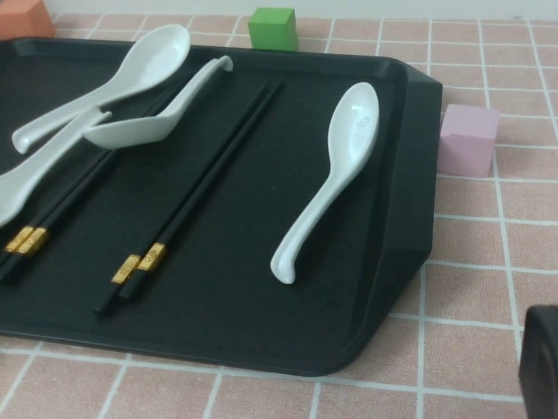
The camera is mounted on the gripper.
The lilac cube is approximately 4cm in width.
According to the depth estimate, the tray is 30cm from the camera.
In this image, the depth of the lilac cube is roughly 36cm.
